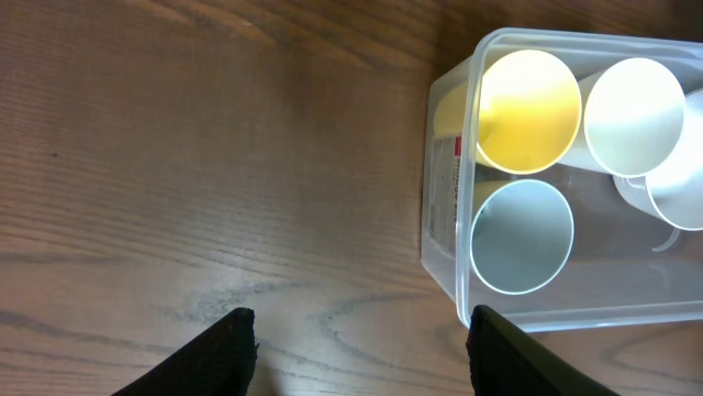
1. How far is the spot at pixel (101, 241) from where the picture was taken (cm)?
26.5
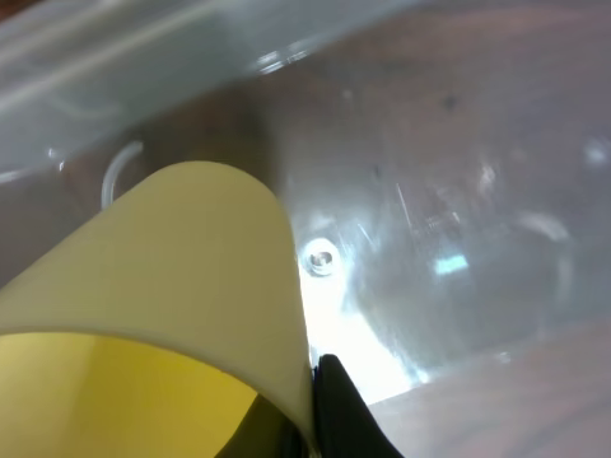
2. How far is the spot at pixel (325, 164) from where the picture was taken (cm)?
16.6
